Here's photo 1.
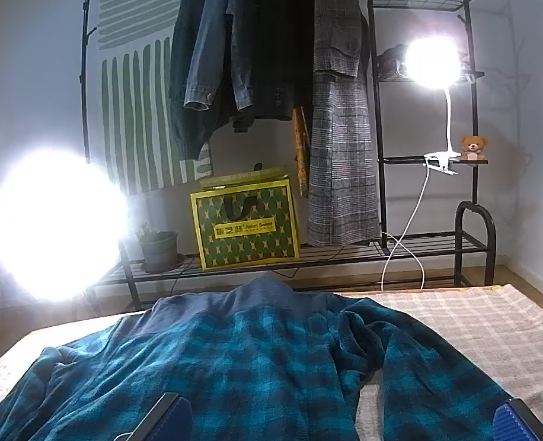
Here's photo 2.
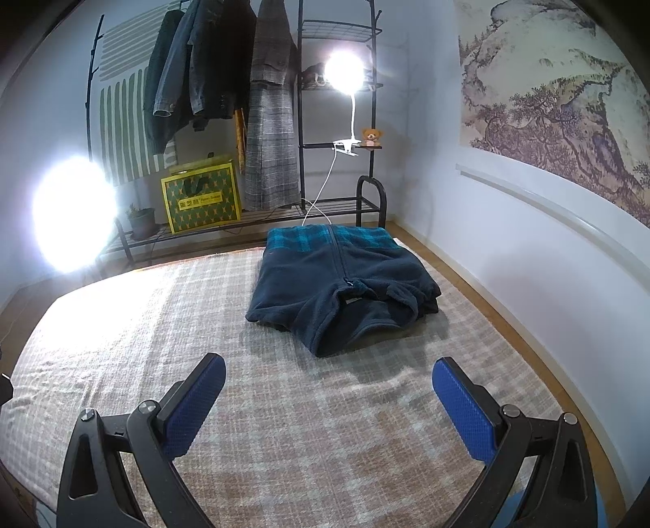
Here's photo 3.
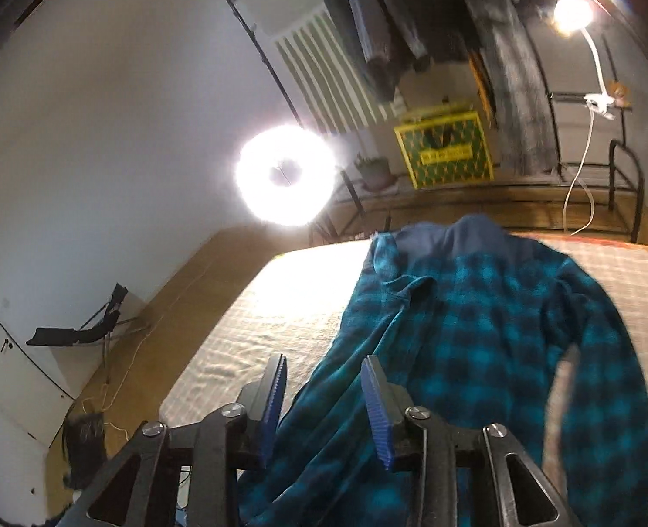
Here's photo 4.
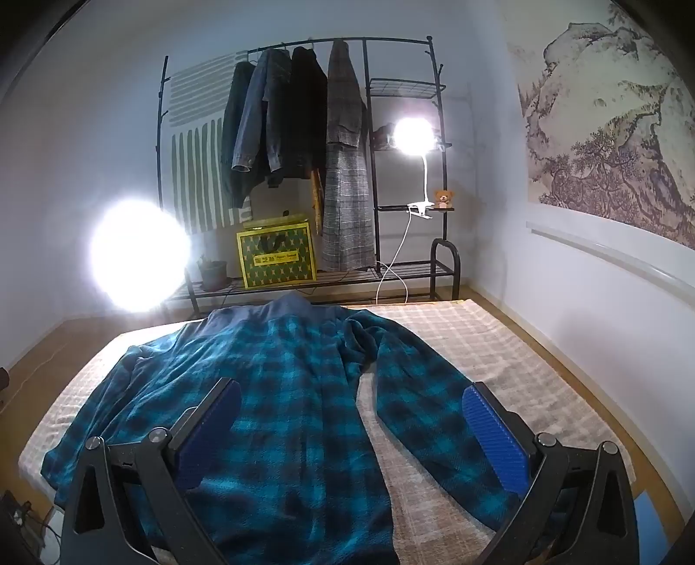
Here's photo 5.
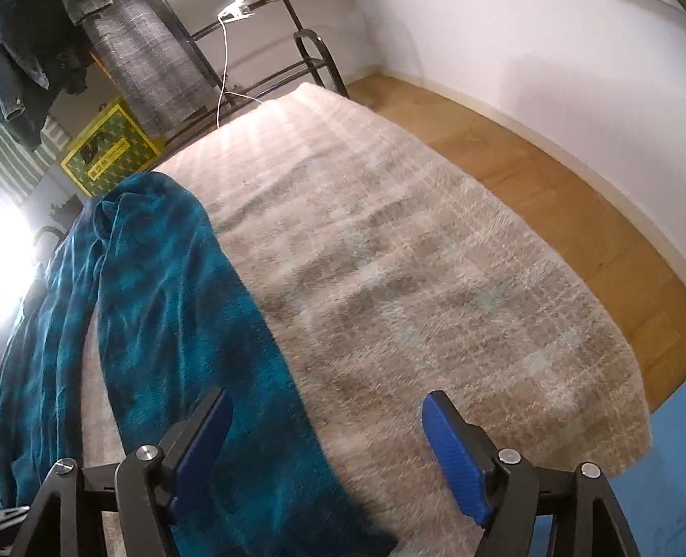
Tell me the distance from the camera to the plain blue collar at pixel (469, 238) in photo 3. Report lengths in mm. Approximately 411 mm.
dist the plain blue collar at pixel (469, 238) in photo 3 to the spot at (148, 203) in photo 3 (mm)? About 2626 mm apart.
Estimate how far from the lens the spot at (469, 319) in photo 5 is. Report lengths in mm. The depth is 155 mm.
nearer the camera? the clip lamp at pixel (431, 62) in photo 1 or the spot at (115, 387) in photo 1 The spot at (115, 387) in photo 1 is closer.
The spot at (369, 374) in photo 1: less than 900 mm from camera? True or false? True
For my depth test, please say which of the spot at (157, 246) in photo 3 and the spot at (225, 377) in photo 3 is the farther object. The spot at (157, 246) in photo 3 is further.
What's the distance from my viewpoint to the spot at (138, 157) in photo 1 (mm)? Estimated at 1227 mm.
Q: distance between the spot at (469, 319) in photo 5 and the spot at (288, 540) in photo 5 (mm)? Best guess: 143 mm.
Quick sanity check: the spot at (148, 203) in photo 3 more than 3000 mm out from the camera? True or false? False
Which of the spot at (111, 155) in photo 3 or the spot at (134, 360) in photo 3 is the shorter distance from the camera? It's the spot at (134, 360) in photo 3.
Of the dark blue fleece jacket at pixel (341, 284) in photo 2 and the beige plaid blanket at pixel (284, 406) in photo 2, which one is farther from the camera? My answer is the dark blue fleece jacket.
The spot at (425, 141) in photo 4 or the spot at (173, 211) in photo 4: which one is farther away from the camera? Looks like the spot at (173, 211) in photo 4.
